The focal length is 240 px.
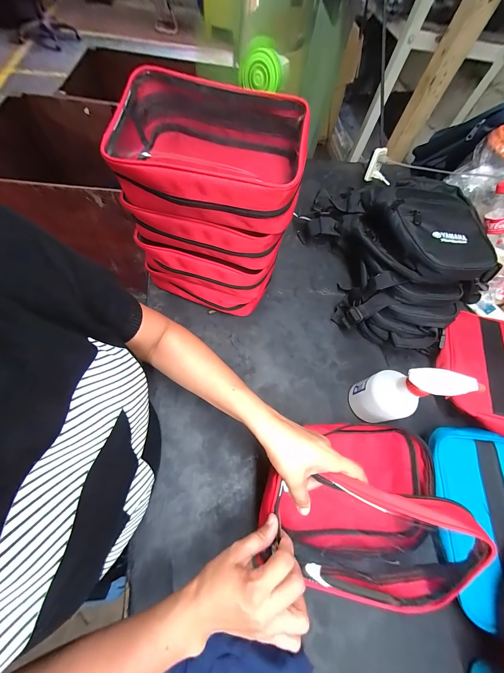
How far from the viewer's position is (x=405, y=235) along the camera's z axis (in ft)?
1.378

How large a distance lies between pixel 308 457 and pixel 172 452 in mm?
238

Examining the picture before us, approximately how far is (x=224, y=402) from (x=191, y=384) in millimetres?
60

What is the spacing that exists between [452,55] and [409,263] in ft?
2.700

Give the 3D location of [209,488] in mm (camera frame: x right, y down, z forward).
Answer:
(-67, 242, 381)

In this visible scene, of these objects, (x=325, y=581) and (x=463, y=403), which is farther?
(x=463, y=403)

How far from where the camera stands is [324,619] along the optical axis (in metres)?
0.333

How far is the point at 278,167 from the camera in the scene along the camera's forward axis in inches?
15.83

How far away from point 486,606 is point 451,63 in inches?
51.18

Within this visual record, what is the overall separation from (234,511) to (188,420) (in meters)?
0.158

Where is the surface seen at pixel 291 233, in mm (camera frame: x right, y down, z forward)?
(105, -274, 637)

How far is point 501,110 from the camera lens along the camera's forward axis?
1.847 ft

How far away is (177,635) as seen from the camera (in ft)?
0.764

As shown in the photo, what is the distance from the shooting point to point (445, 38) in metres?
0.720

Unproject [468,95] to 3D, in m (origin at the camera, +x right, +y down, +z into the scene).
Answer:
(0.916, -1.020, 1.016)

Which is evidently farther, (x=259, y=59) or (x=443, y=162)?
(x=443, y=162)

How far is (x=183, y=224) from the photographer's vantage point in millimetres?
350

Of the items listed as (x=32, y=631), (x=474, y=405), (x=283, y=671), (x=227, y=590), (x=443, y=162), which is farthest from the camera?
(x=443, y=162)

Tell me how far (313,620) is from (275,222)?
0.543 m

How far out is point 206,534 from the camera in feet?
1.173

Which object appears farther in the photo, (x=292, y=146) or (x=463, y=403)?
(x=463, y=403)

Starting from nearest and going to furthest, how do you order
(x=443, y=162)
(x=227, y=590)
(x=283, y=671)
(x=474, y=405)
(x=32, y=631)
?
(x=32, y=631)
(x=227, y=590)
(x=283, y=671)
(x=474, y=405)
(x=443, y=162)

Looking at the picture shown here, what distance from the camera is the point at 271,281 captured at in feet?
1.856
